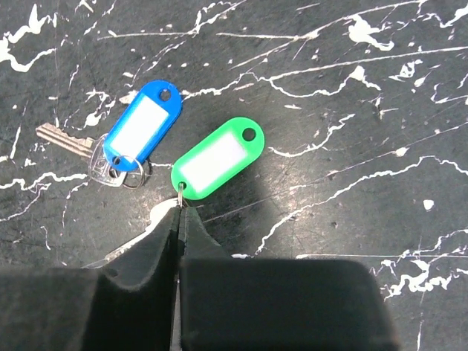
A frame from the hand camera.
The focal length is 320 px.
**If the image is given a quarter turn clockwise, would the green-tagged key located at (x=219, y=159) end up below or above the blue-tagged key located at (x=137, y=131)? Answer in JSON.**
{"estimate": "below"}

**If this photo is mirrored horizontally, which side of the blue-tagged key located at (x=137, y=131) will the green-tagged key located at (x=219, y=159) be on, right or left? Answer in JSON.**
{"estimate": "left"}

